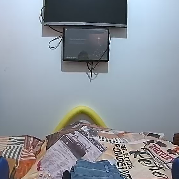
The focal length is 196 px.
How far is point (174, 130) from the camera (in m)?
1.883
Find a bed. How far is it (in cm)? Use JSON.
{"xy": [153, 151], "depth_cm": 84.8}
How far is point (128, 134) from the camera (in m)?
1.005
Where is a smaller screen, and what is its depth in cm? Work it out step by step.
Location: (85, 44)
Edge pixels: (61, 44), (109, 46)
Size in the image = sqrt((109 - 61)^2 + (46 - 44)^2) = 48 px
True size ≈ 38.4 cm
Depth = focal length * true size / size in the image = 196 * 38.4 / 48 = 156.8 cm
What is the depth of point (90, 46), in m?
1.543
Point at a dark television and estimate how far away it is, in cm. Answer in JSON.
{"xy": [85, 2], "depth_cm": 144.8}
